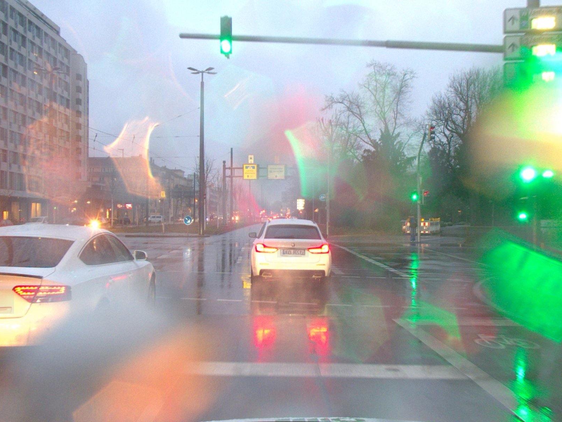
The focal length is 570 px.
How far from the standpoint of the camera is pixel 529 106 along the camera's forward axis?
12239 millimetres

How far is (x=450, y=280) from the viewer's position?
12.8 m

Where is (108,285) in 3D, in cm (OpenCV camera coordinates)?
(-183, 75, 606)

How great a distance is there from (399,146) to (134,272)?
55083 mm

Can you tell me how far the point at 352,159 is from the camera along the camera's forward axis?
5660 cm

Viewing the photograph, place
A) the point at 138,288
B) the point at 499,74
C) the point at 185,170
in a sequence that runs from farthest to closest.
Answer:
the point at 185,170, the point at 499,74, the point at 138,288

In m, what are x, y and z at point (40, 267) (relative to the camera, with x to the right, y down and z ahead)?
(-2.10, 0.47, 5.01)

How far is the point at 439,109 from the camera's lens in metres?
12.8

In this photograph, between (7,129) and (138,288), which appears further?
(7,129)

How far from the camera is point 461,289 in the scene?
41.7 ft

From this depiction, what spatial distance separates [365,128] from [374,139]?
5.35 ft

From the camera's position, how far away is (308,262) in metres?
12.1

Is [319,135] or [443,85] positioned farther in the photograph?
[319,135]

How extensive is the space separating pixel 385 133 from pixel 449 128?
163 feet

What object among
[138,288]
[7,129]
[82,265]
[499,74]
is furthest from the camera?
[7,129]

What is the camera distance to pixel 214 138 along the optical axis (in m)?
64.7

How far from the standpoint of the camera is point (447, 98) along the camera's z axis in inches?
505

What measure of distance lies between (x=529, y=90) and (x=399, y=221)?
1700 inches

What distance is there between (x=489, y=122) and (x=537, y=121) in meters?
1.02

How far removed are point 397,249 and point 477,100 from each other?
38504 mm

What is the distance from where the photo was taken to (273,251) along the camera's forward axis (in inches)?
476

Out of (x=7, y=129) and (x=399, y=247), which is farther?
(x=7, y=129)

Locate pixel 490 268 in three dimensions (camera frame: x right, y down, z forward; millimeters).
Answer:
(4672, 1219, 12587)
